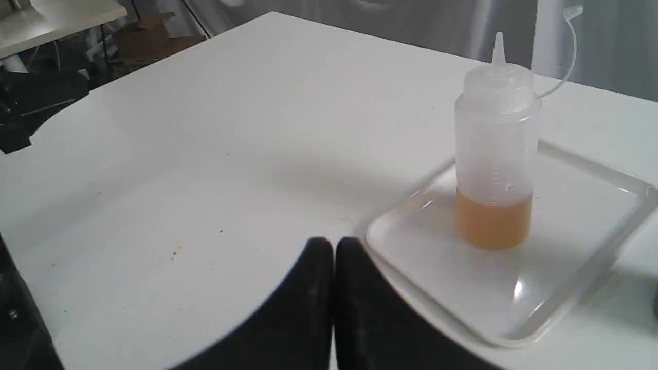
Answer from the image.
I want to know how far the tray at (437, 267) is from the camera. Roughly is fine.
46 centimetres

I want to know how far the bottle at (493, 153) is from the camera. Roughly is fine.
40 centimetres

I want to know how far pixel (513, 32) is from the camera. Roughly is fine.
145 centimetres

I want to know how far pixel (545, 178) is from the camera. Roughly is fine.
54 centimetres

